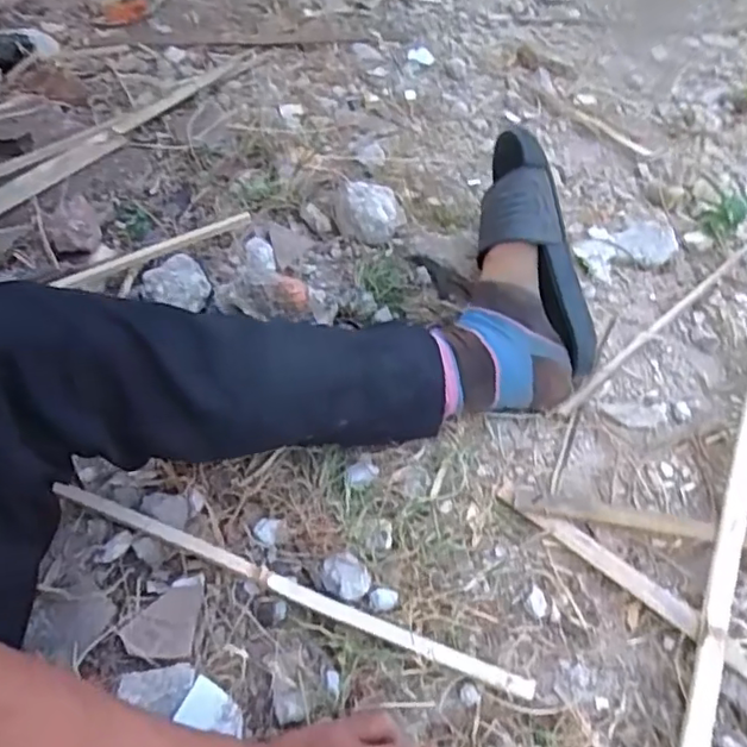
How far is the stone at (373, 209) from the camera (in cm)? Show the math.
Endpoints: (335, 213), (403, 213)
Real span ≈ 8.2 cm
Span in the image = 403 - 335 = 68 px
Focal length ≈ 670 px
Depth = focal length · real span / span in the image = 670 · 8.2 / 68 = 80.8 cm
